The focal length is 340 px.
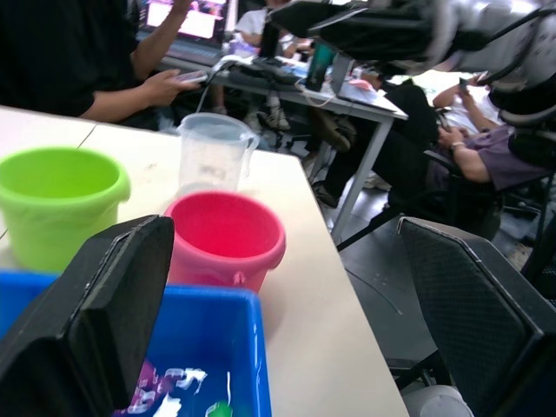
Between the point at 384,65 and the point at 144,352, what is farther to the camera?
the point at 384,65

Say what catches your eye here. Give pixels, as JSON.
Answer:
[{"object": "clear cup", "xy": [214, 153]}]

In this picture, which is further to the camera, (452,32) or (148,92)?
(148,92)

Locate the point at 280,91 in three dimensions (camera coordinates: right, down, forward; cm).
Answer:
(0.7, -36.6, 108.1)

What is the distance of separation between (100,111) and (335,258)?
682mm

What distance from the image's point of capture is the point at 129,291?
0.210 ft

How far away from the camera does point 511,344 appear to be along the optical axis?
0.187ft

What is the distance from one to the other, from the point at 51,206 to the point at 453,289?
28.8 cm

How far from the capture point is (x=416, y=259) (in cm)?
8.9

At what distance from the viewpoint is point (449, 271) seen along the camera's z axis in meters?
0.073

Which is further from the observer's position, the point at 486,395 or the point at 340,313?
the point at 340,313

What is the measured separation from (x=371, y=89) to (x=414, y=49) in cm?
123.3

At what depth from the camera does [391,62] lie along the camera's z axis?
0.812 ft

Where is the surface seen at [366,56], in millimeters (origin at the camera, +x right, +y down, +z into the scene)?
(62, -106, 237)

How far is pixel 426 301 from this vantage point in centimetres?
8.3

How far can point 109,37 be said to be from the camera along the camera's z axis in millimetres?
847

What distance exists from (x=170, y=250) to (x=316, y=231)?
0.404 m

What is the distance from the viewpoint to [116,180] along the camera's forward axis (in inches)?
12.89
